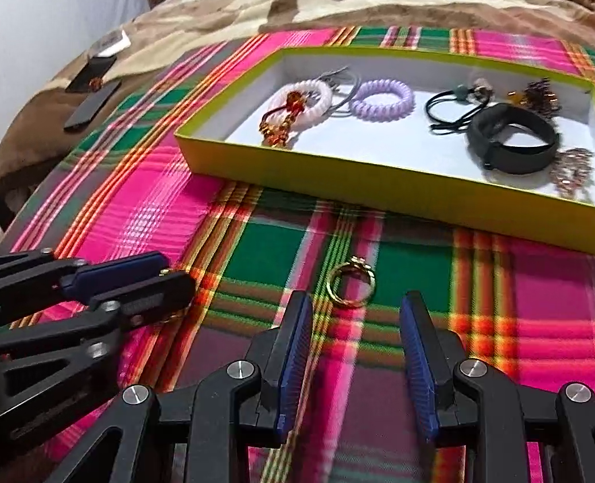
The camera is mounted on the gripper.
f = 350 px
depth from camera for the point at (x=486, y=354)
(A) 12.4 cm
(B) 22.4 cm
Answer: A
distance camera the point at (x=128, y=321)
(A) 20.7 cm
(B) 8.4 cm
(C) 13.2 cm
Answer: C
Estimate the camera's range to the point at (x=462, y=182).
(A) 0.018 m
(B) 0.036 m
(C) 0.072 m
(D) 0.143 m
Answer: D
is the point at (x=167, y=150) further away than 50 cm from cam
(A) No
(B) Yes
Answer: A
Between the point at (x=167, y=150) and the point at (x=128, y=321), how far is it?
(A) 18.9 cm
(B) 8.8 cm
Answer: A
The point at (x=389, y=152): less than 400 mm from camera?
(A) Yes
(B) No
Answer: A
